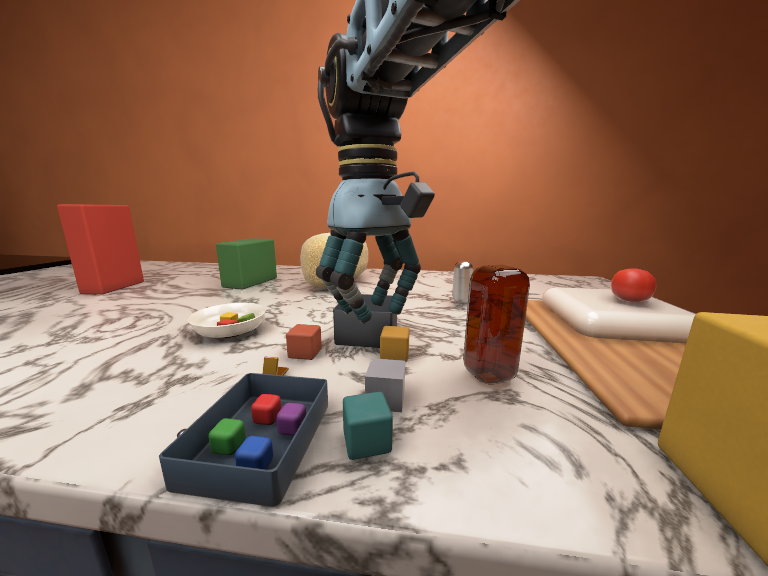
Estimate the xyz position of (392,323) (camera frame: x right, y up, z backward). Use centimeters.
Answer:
(2.0, -8.1, -69.0)

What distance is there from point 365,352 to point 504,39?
1728mm

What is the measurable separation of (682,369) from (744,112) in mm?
1966

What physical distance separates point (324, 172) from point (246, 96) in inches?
23.86

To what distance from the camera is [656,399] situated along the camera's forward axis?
49.1 centimetres

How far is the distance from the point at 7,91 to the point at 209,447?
300.0 centimetres

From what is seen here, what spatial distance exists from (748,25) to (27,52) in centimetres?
385.3

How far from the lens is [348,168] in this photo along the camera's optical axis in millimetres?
286

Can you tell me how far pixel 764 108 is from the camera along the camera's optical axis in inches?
56.36

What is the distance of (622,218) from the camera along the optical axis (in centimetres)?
162.9

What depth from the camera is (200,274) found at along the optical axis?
145.1 centimetres

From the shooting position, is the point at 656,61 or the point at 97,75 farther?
the point at 97,75

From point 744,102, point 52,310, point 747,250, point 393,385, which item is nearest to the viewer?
point 393,385

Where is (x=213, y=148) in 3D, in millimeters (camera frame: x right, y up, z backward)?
(-1034, 846, -1825)

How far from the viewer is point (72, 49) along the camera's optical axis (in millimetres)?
1786

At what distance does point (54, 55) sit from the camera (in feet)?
5.94

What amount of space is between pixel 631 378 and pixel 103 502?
2.651ft

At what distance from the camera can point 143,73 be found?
5.799 feet

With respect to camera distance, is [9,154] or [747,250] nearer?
[747,250]

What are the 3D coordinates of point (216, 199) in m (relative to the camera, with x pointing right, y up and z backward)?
(-1.060, 0.560, -1.904)

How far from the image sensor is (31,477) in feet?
1.20

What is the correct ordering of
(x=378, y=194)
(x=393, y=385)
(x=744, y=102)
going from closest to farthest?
(x=378, y=194) → (x=393, y=385) → (x=744, y=102)

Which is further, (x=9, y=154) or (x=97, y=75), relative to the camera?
(x=9, y=154)
